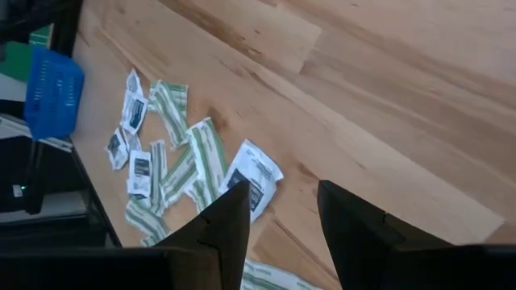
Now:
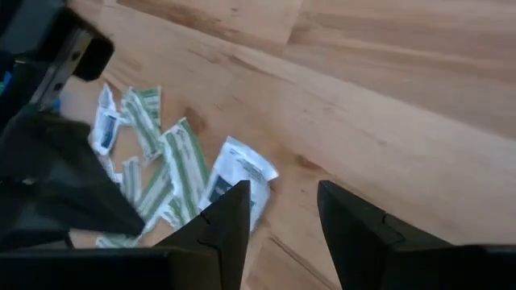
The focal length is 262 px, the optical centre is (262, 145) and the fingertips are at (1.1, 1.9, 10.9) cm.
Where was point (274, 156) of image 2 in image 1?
[281, 161]
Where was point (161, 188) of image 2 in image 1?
[186, 170]
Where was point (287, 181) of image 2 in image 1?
[289, 181]
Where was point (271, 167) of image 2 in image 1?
[278, 169]
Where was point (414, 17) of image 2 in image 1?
[394, 78]
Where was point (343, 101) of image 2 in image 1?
[336, 128]
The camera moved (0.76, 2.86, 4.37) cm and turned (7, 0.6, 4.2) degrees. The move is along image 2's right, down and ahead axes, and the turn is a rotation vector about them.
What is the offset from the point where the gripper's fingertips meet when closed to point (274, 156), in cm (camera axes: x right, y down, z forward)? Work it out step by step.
Same point in image 1: (281, 161)
Lens distortion: small
With the camera's turn undone = (281, 161) rotated by (-7, -0.6, -4.2) degrees = (281, 192)
Disparity in y = 192 - 156 = 36 px
Pixels from centre = 192 - 145 = 47 px
Depth = (focal length × move down - pixels from centre × move ahead) / disparity = (262 × 2.86 - 47 × 4.37) / 36 = (749.32 - 205.39) / 36 = 543.93 / 36 = 15.1 cm
Right of the camera = (x - centre x) × depth / focal length = (274 - 262) × 15.1 / 262 = 0.7 cm
Down from the camera = (y - centre y) × depth / focal length = (156 - 145) × 15.1 / 262 = 0.6 cm
From the fingertips = (right, down, depth) - fingertips = (0.7, 0.6, 15.1) - (1.1, 1.9, 10.9) = (-0.4, -1.3, 4.2) cm
Would the fingertips close on that exact spot? no
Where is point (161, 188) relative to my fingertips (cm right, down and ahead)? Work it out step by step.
Same point in image 1: (186, 170)
Lens distortion: small
With the camera's turn undone = (186, 170) rotated by (-7, -0.6, -4.2) degrees = (185, 209)
Disparity in x = 185 - 161 = 24 px
Pixels from centre = 185 - 262 = -77 px
Depth = (focal length × move right - pixels from centre × move ahead) / disparity = (262 × 0.76 - (-77) × 4.37) / 24 = (199.12 - (-336.49)) / 24 = 535.61 / 24 = 22.3 cm
Right of the camera = (x - centre x) × depth / focal length = (161 - 262) × 22.3 / 262 = -8.6 cm
Down from the camera = (y - centre y) × depth / focal length = (188 - 145) × 22.3 / 262 = 3.7 cm
From the fingertips = (right, down, depth) - fingertips = (-8.6, 3.7, 22.3) - (1.1, 1.9, 10.9) = (-9.7, 1.8, 11.4) cm
Would the fingertips close on that exact spot? no
